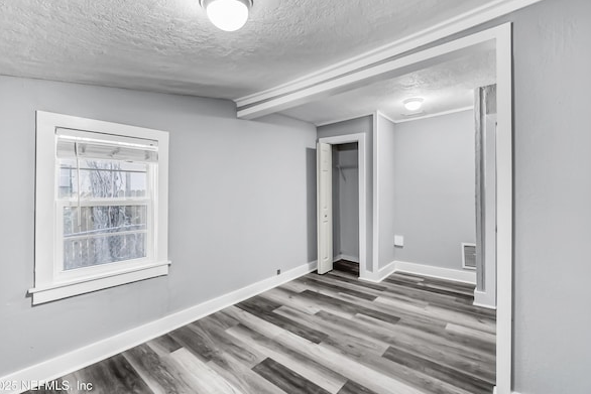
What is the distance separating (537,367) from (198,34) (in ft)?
9.17

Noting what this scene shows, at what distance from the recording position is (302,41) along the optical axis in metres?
1.85

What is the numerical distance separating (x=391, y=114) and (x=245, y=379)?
12.4 feet

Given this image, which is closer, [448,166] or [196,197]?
[196,197]

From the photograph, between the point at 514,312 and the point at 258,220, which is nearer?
the point at 514,312

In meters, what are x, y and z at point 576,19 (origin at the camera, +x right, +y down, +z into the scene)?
(1.46, -0.92, 1.35)

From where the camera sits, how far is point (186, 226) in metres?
2.96

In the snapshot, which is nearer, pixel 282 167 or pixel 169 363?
pixel 169 363

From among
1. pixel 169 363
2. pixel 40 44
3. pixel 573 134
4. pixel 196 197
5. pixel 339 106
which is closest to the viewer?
pixel 573 134

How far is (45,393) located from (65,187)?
4.86ft

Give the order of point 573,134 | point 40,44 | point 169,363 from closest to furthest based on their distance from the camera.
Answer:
1. point 573,134
2. point 40,44
3. point 169,363

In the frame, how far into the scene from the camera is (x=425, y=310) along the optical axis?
3.10 m

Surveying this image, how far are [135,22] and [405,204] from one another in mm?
4143

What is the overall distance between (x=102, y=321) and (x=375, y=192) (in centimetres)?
343

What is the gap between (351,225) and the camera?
17.2 ft

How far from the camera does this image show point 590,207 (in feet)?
4.46

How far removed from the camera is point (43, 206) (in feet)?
6.98

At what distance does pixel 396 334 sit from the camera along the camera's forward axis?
104 inches

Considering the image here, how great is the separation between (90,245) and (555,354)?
336 centimetres

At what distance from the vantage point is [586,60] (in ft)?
4.39

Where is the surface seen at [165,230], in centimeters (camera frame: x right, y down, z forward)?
(-129, 33, 278)

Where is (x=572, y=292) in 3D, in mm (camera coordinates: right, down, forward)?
(1475, 509, 1421)

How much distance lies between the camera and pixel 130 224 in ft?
8.72
